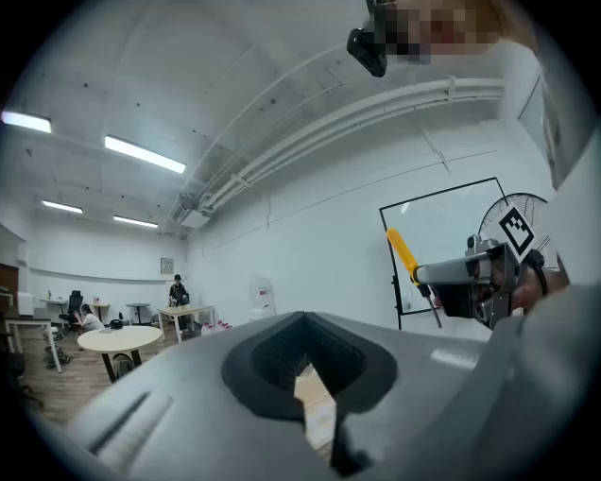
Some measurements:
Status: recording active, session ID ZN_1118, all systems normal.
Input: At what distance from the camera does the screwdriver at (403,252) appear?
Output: Depth: 0.18 m.
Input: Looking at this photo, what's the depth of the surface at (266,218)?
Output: The depth is 2.23 m.
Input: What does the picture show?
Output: A fisheye view from a gripper in a white-walled room, with tables and people in the background and another gripper holding a tool on the right.
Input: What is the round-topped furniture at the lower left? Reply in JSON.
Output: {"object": "table"}
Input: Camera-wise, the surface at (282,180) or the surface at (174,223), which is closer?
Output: It's the surface at (282,180).
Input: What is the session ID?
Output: The session ID is ZN_1118.
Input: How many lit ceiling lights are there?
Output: There are four lit ceiling lights.
